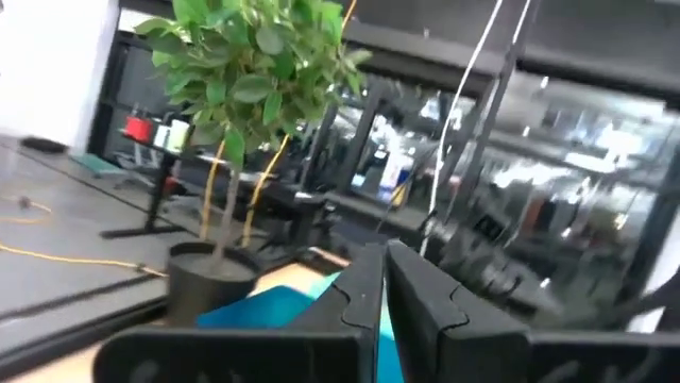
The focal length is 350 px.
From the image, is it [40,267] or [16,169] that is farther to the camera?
[16,169]

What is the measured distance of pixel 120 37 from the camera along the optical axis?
3.747 metres

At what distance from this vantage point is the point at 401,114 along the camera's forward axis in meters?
1.491

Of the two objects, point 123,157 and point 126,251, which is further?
point 123,157

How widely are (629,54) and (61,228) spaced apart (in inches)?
139.61

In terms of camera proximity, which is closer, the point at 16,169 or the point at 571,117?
the point at 571,117

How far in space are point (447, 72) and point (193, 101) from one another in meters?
1.257

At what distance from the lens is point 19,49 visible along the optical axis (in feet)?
10.655

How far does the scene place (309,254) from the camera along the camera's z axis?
0.889 m

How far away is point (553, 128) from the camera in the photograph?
6.157 feet

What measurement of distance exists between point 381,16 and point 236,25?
1628 mm

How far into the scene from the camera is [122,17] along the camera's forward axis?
3619 millimetres

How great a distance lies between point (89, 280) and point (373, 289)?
2.543 meters

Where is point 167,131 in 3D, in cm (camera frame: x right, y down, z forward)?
(-125.5, -45.5, 244.4)

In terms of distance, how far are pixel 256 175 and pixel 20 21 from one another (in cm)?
297.4

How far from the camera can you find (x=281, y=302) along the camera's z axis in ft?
1.681

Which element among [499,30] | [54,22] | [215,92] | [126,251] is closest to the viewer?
[215,92]

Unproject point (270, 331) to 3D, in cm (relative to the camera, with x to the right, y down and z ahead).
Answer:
(-0.7, 1.4, 3.5)

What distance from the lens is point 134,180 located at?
4159 mm

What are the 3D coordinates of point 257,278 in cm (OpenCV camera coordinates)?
(-11.2, 10.9, 45.0)

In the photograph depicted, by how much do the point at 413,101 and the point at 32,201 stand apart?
10.791 ft

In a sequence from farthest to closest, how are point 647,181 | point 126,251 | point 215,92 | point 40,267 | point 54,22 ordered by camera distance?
point 54,22, point 126,251, point 40,267, point 647,181, point 215,92

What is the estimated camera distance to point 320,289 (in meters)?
0.559
